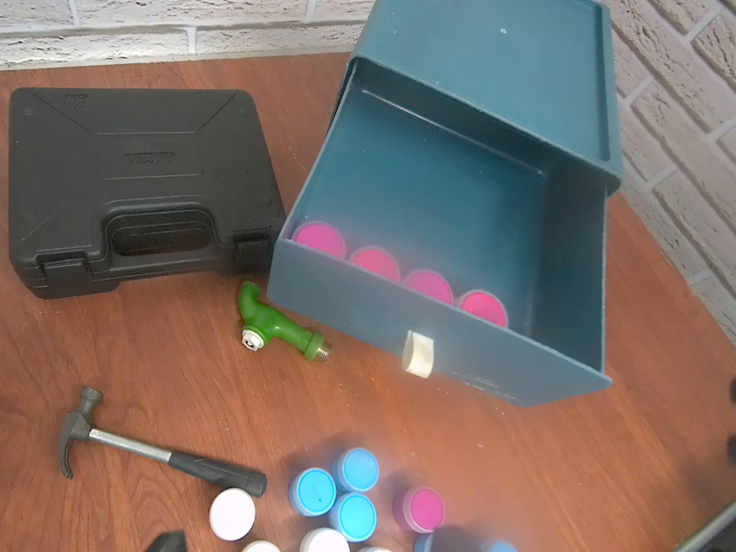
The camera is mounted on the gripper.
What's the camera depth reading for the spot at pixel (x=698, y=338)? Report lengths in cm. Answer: 59.9 centimetres
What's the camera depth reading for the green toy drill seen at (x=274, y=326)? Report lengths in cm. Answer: 37.4 centimetres
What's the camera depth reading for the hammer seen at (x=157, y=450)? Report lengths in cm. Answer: 30.1 centimetres
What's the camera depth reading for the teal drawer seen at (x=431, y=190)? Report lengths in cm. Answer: 33.2 centimetres
